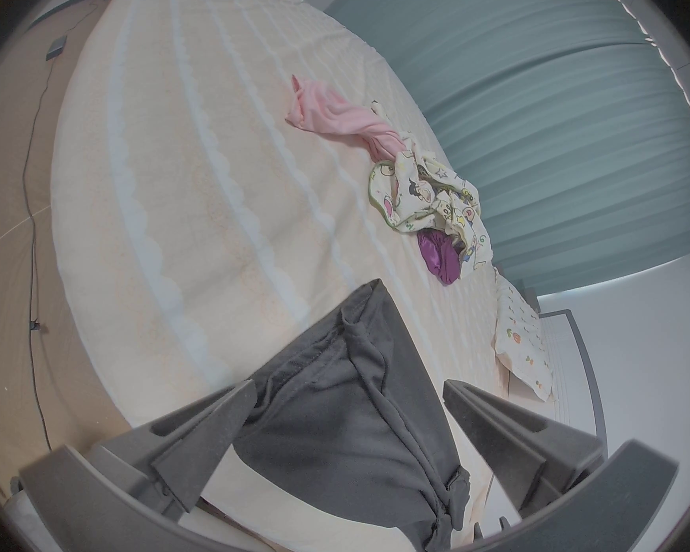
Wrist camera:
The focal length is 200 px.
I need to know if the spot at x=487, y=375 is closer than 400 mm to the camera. no
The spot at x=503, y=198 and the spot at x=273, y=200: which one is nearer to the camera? the spot at x=273, y=200
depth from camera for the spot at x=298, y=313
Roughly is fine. 165 mm
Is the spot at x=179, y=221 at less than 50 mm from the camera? no
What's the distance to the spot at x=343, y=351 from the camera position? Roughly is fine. 173 mm
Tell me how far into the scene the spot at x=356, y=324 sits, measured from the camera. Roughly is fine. 179 mm
